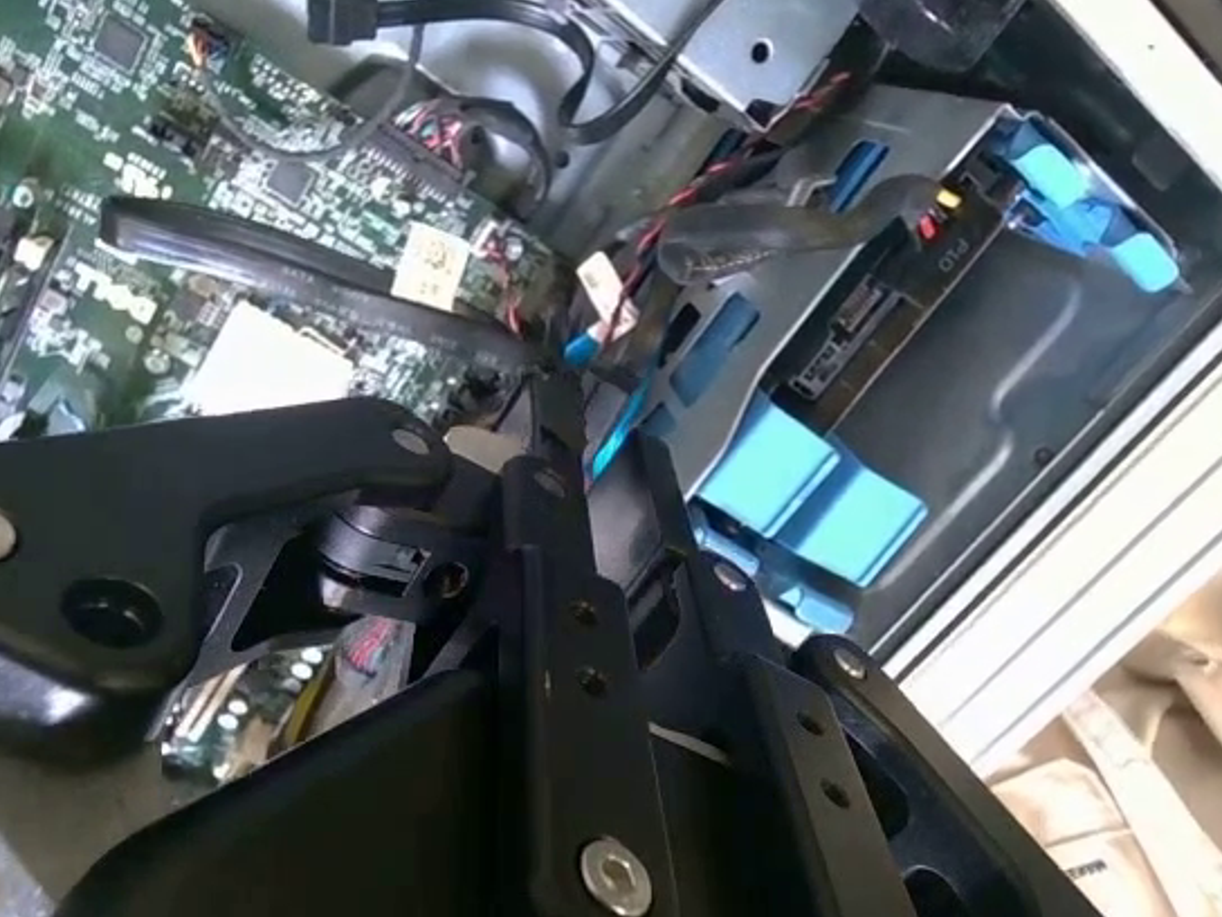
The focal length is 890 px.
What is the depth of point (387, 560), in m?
0.105
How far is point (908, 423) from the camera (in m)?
0.252
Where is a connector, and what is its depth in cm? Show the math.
Location: (340, 12)
Opposite edges: (308, 16), (378, 16)
Size in the image = 378 - 308 = 70 px
Actual size: about 1.8 cm
Distance = focal length * actual size / size in the image = 890 * 1.8 / 70 = 22.9 cm
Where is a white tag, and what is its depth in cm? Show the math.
Location: (434, 255)
Opposite edges: (400, 257), (462, 276)
Size in the image = sqrt((462 - 400)^2 + (276 - 257)^2) = 65 px
Actual size: about 1.3 cm
Distance = focal length * actual size / size in the image = 890 * 1.3 / 65 = 17.8 cm
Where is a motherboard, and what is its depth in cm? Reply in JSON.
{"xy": [25, 86], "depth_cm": 26.0}
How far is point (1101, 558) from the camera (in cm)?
43.8
